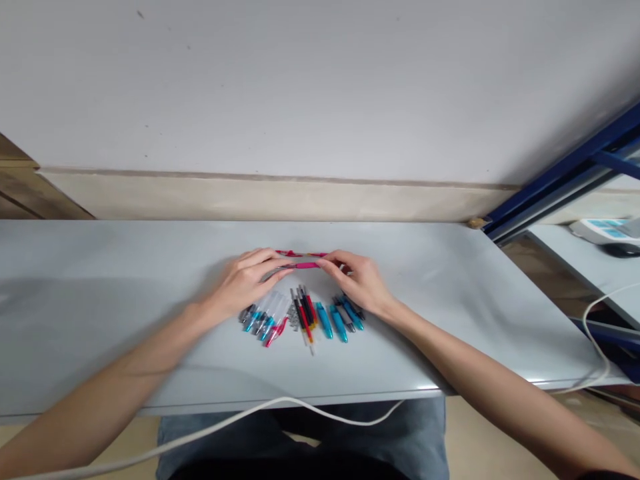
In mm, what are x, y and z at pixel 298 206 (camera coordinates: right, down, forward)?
(-46, -93, 446)

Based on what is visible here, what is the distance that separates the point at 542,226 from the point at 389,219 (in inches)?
17.52

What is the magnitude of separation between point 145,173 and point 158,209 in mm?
93

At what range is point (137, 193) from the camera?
38.5cm

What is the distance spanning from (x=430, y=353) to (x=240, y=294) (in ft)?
0.847

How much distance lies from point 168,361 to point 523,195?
69.6 centimetres

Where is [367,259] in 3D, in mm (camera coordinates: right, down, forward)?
(66, 35, 301)

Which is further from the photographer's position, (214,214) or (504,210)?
(504,210)

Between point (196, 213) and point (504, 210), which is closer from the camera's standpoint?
point (196, 213)

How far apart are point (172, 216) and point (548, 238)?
93.0 centimetres

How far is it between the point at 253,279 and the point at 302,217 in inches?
9.74

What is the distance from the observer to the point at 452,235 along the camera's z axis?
48.9cm

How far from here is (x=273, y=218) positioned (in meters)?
0.462

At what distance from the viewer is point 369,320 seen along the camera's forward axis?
0.325 metres

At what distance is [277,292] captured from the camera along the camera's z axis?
0.345 m

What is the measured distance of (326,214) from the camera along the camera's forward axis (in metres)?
0.474

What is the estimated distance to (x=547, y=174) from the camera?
1.366 feet

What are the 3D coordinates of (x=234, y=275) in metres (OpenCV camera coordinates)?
(-0.111, 0.061, 0.267)

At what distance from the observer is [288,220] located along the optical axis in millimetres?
471

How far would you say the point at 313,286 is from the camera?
0.360 m
